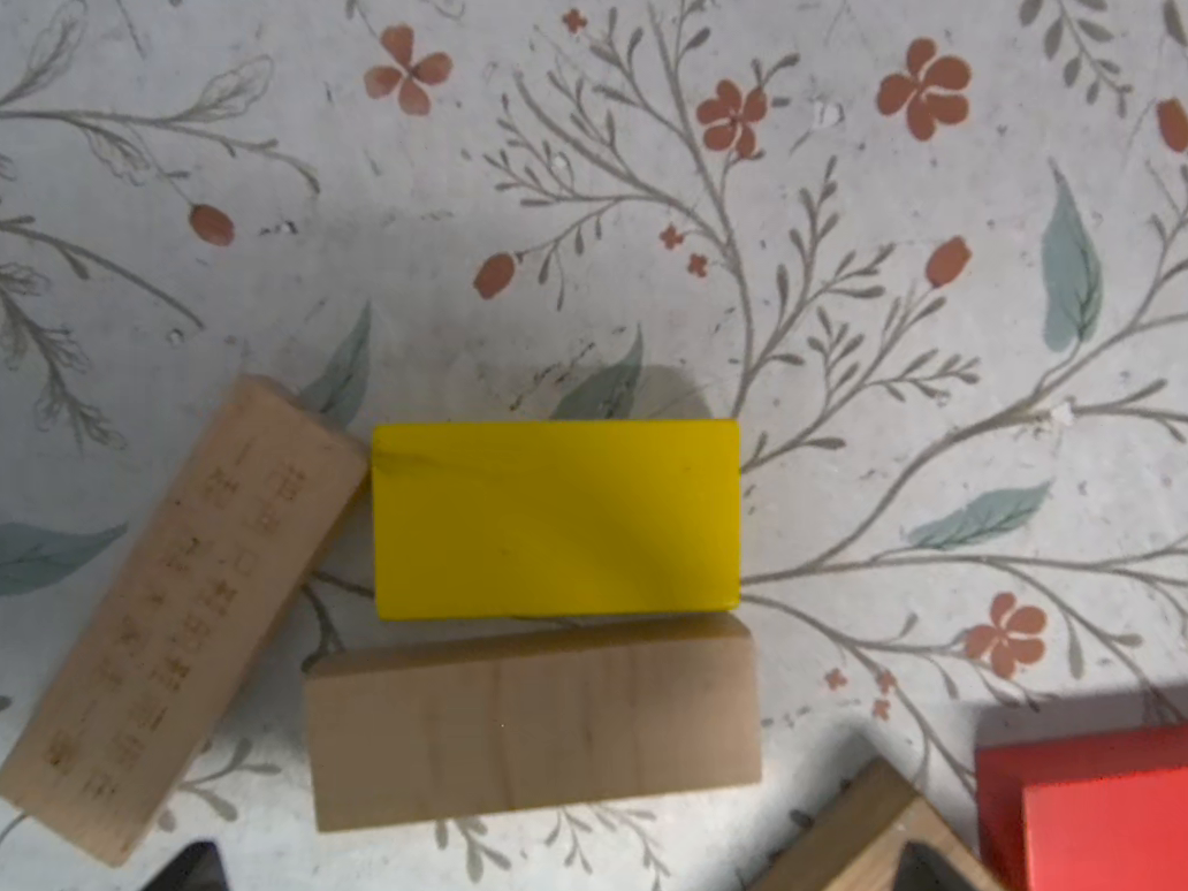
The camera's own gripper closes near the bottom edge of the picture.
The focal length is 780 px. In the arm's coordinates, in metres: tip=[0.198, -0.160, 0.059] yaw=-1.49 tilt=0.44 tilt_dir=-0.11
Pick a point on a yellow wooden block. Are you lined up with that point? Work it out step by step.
Yellow wooden block: pixel (523, 516)
Going straight down, the gripper lands at: (538, 767)
Error right in the picture ≈ -0.003 m
Error up in the picture ≈ 0.038 m
Picture right, in the arm's axes = (cos(yaw), sin(yaw)) = (cos(-1.49), sin(-1.49)) = (0.081, -0.997)
Picture up, in the arm's axes = (-sin(yaw), cos(yaw)) = (0.997, 0.081)
Move = error right × picture right + error up × picture up = -0.003 × (0.081, -0.997) + 0.038 × (0.997, 0.081) = (0.038, 0.006) m
Target = tip + move = (0.198, -0.160) + (0.038, 0.006) = (0.236, -0.154) m
Length of the move = √(0.038² + 0.006²) = 0.038 m
Lined up (within 0.02 m)? 0.038 ≥ 0.02, so no
